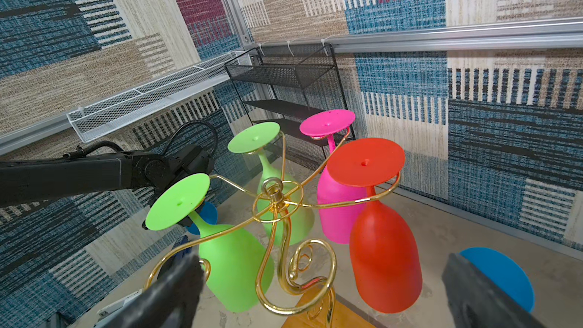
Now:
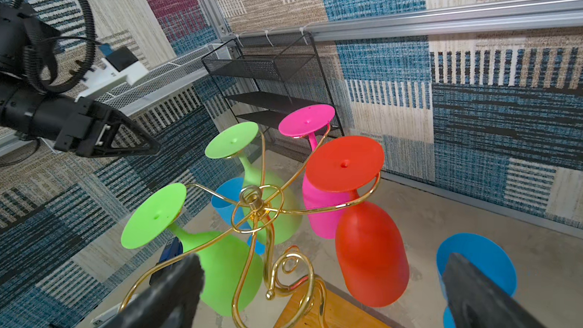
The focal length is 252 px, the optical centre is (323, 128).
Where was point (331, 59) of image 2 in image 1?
[349, 72]
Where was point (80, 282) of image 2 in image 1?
[90, 273]
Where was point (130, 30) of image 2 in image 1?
[161, 33]
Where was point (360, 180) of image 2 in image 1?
[379, 177]
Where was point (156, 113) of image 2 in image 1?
[177, 113]
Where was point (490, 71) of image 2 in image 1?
[508, 89]
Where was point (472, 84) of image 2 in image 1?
[489, 102]
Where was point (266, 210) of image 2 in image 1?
[286, 203]
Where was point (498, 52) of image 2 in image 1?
[516, 71]
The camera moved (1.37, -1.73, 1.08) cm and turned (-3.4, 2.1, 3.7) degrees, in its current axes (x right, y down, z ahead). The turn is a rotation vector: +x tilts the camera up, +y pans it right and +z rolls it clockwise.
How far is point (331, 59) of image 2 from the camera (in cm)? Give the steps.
In image 1: (349, 72)
Lens distortion: small
Corrected for the turn = (349, 72) rotated by (3.4, -2.1, -3.7) degrees = (336, 55)
Shift in x = 336 − 331 = 5 px, too small to triangulate
Depth by eye ≈ 62.8 cm
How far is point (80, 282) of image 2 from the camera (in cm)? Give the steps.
In image 1: (90, 273)
Lens distortion: small, but non-square pixels can throw off triangulation
Depth by eye ≈ 64.6 cm
